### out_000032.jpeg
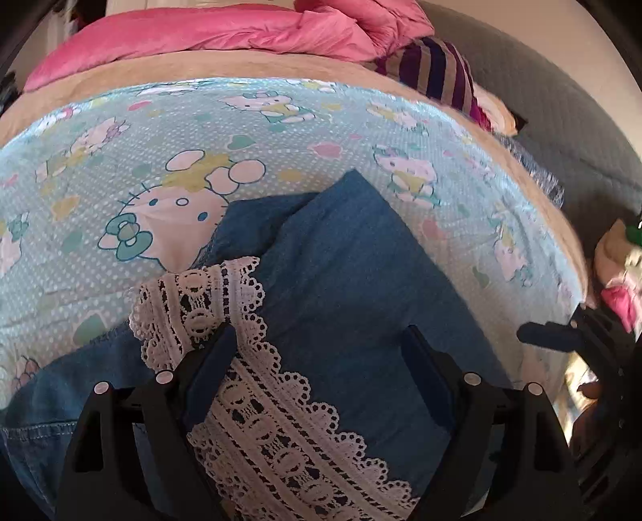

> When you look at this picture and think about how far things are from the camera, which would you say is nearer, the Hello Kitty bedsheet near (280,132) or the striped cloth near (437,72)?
Of the Hello Kitty bedsheet near (280,132) and the striped cloth near (437,72), the lower depth value goes to the Hello Kitty bedsheet.
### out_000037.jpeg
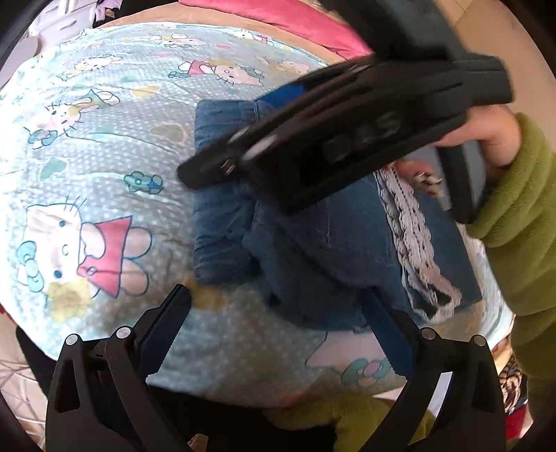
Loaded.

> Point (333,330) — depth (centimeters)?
Along the camera's viewing axis, point (333,330) is 12.1 centimeters out.
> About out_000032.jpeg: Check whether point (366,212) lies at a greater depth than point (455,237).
nope
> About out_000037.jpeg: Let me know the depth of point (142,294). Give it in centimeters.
The range from the camera to point (142,294) is 9.3 centimeters.
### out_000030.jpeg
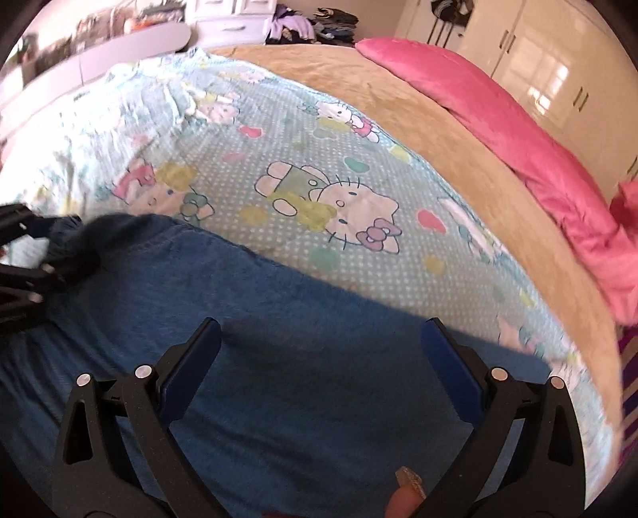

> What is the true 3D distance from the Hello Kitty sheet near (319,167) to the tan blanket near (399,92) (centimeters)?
Taking depth into account, the Hello Kitty sheet near (319,167) and the tan blanket near (399,92) are 47.6 centimeters apart.
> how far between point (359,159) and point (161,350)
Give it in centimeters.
The vector from point (359,159) to point (161,350) has a length of 25.2 centimeters.
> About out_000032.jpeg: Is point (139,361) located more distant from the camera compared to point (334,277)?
nope
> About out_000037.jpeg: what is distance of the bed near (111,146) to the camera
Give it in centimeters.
The estimated depth of the bed near (111,146) from the camera is 12.0 centimeters.
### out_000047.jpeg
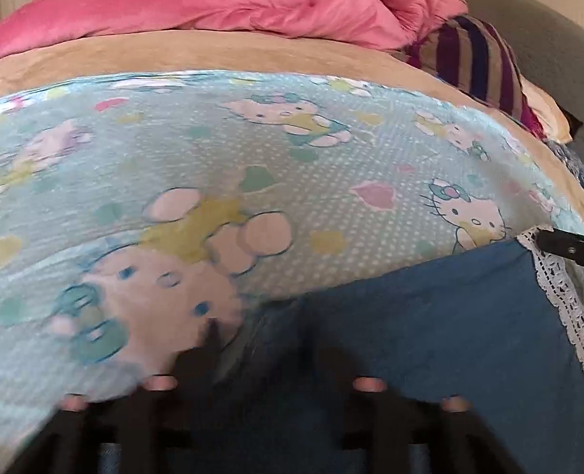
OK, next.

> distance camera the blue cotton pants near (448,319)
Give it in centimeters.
The blue cotton pants near (448,319) has a depth from the camera of 13.3 centimeters.
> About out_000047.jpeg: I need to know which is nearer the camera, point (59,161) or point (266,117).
For point (59,161) versus point (266,117), closer to the camera is point (59,161).
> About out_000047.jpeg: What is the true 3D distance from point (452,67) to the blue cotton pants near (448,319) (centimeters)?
distance from point (452,67) to the blue cotton pants near (448,319) is roughly 79.4 centimeters
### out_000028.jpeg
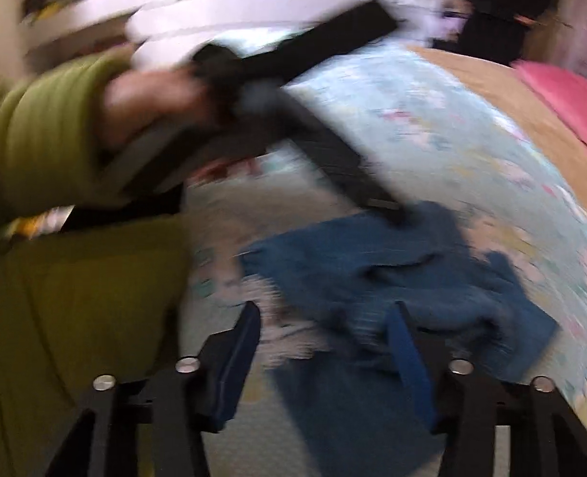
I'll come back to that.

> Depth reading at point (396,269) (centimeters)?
Along the camera's viewing axis, point (396,269) is 21.4 centimeters out.
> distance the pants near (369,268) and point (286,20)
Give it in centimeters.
From the pants near (369,268) to point (286,20) it is 151.1 centimeters.
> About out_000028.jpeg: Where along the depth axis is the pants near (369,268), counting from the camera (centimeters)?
Seen from the camera, the pants near (369,268) lies at a depth of 21.3 centimeters.
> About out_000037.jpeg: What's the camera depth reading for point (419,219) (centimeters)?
The distance from the camera to point (419,219) is 19.3 centimeters.
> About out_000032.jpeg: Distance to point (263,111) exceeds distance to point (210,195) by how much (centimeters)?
Taking point (210,195) as the reference, point (263,111) is farther away by 8.6 centimeters.
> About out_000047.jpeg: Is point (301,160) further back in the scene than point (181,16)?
nope
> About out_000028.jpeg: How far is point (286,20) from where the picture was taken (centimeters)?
The range from the camera to point (286,20) is 121.2 centimeters.
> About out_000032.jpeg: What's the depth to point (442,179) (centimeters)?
Point (442,179) sits 27.4 centimeters from the camera.
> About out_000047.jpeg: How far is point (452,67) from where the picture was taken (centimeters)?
The camera is separated from point (452,67) by 61.9 centimeters.
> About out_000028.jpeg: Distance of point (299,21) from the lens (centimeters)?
From the lens, point (299,21) is about 122.9 centimeters away.
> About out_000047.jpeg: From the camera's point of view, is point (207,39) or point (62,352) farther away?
Measured from the camera, the farther of point (62,352) and point (207,39) is point (207,39).
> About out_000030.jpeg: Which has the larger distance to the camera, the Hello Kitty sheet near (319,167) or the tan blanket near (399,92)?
Looking at the Hello Kitty sheet near (319,167) and the tan blanket near (399,92), the one further back is the tan blanket.
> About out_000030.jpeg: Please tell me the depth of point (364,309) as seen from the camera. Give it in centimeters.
From where the picture was taken, point (364,309) is about 14.3 centimeters away.
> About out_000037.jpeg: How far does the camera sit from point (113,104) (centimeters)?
Point (113,104) has a depth from the camera of 14.2 centimeters.
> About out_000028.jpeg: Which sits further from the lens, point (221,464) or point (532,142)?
Ranking point (532,142) and point (221,464) by depth, the farther comes out as point (532,142).
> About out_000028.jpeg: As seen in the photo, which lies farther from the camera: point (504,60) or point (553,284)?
Of the two, point (504,60) and point (553,284), the farther is point (504,60).
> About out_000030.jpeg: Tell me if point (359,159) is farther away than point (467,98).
nope
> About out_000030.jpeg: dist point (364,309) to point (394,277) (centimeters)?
The vector from point (364,309) to point (394,277) has a length of 4.7 centimeters.
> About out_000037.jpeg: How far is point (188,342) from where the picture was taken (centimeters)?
Relative to the camera, point (188,342) sits at a depth of 9.3 centimeters.
